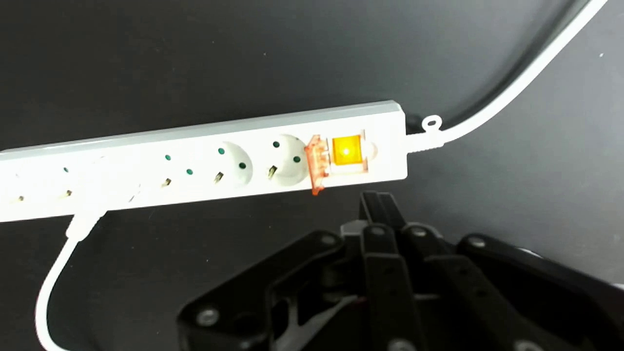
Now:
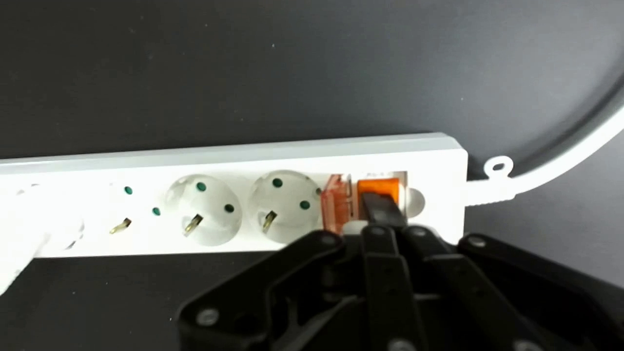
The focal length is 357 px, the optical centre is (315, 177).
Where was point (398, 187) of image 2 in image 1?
[360, 141]
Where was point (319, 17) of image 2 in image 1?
[297, 19]
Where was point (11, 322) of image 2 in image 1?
[86, 260]
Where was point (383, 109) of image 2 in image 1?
[350, 85]
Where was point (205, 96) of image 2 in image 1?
[217, 83]
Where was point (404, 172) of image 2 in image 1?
[363, 130]
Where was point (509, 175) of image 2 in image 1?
[439, 129]
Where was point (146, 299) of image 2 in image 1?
[186, 235]
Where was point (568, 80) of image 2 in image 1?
[481, 56]
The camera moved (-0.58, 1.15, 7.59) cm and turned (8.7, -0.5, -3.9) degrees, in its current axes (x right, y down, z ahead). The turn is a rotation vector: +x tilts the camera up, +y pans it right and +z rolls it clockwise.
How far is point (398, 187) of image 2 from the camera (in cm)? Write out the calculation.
Match in image 1: (360, 141)
Lens distortion: small
Without the rotation = (360, 141) rotated by (-8.7, 0.5, 3.9) degrees = (364, 199)
Shift in x = 364 - 398 = -34 px
Pixels from centre = 364 - 315 = 49 px
Depth = (focal length * move right - pixels from centre * move ahead) / shift = (357 * (-0.58) - 49 * 7.59) / (-34) = (-207.06 - 371.91) / (-34) = -578.97 / (-34) = 17.0 cm
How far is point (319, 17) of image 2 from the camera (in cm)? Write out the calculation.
Match in image 1: (297, 19)
Lens distortion: small
Without the rotation = (297, 19) rotated by (-8.7, 0.5, 3.9) degrees = (309, 79)
Shift in y = 79 - 17 = 62 px
Pixels from centre = 79 - 177 = -98 px
Depth = (focal length * move down - pixels from centre * move ahead) / shift = (357 * 1.15 - (-98) * 7.59) / 62 = (410.55 - (-743.82)) / 62 = 1154.37 / 62 = 18.6 cm
